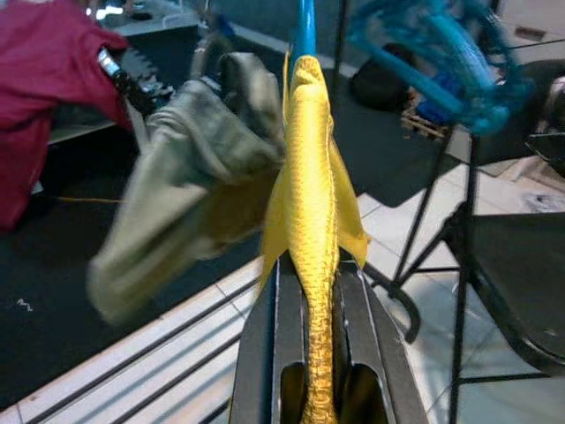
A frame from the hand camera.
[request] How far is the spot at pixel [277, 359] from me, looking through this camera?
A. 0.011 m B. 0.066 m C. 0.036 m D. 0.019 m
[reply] B.
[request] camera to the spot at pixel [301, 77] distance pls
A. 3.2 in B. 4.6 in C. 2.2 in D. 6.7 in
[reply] B.
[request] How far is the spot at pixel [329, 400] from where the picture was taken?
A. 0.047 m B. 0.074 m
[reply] B.
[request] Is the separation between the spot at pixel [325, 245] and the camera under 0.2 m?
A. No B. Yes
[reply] B.
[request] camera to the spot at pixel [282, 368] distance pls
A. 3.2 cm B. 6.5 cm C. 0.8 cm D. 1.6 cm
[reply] B.
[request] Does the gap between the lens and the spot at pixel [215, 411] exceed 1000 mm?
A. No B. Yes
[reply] A.
